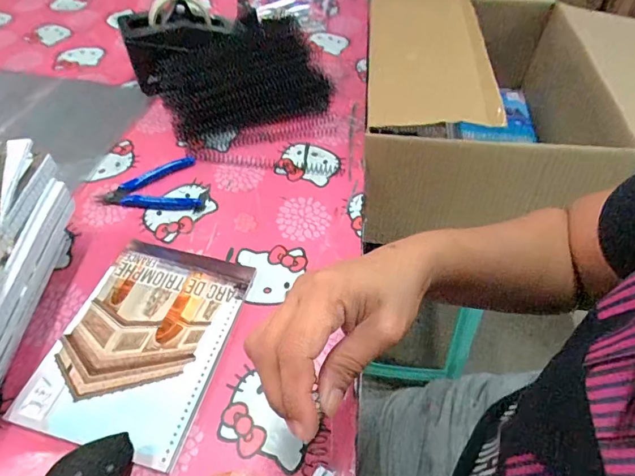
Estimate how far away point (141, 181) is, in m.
0.52
